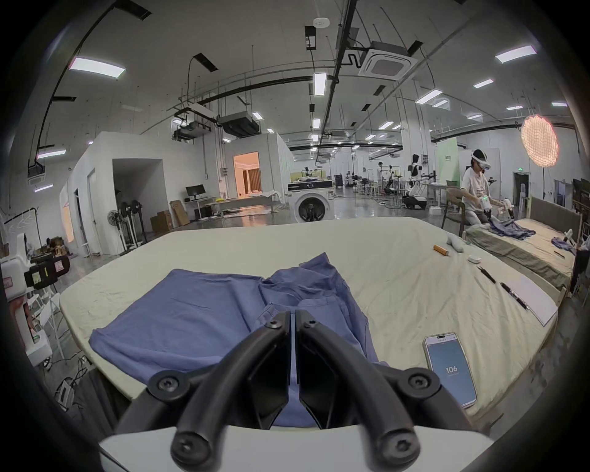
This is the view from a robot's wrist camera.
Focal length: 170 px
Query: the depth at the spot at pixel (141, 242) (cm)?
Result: 338.2
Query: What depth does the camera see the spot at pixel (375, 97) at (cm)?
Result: 641.2
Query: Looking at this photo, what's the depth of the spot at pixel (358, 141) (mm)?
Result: 7701
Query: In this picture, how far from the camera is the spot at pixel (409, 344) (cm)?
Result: 22.4
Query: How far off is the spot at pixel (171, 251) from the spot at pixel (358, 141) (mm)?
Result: 9312
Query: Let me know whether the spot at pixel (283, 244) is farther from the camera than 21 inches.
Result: yes
